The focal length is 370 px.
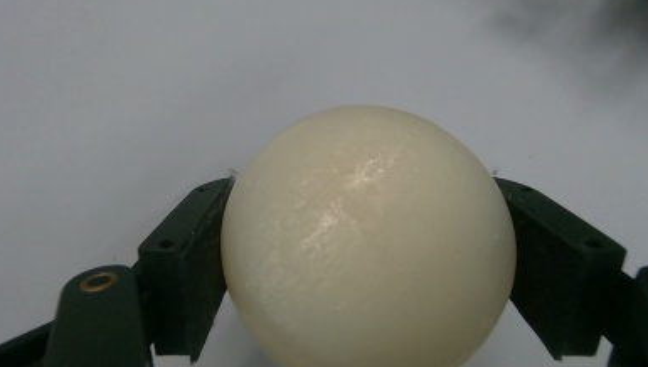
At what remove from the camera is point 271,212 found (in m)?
0.073

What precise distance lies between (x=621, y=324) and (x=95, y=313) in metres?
0.090

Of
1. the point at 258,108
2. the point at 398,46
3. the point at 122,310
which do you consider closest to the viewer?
the point at 122,310

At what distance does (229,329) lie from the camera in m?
0.126

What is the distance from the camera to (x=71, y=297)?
6.0cm

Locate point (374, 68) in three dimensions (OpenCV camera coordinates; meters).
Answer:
(0.025, -0.058, 0.183)

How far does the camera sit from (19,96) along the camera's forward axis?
0.168 m

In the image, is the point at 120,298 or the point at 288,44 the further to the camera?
the point at 288,44

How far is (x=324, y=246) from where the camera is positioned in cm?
6.9

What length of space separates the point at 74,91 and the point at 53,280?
0.090 metres

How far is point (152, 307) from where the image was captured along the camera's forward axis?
68mm

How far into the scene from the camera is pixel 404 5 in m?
0.204

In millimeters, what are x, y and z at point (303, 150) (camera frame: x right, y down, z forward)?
(-4, -7, 78)

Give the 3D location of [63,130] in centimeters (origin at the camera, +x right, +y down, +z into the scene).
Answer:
(-11.7, -2.4, 16.1)

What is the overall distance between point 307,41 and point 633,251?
172 mm

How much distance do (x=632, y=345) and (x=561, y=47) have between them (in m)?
0.181

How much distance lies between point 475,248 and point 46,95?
19.6cm

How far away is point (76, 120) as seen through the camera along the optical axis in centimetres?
16.3

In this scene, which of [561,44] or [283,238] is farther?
[561,44]

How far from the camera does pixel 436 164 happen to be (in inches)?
2.95

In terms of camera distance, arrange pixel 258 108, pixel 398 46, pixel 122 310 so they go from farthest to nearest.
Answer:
pixel 398 46 → pixel 258 108 → pixel 122 310

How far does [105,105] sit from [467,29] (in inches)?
7.41

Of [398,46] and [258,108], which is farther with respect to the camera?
[398,46]
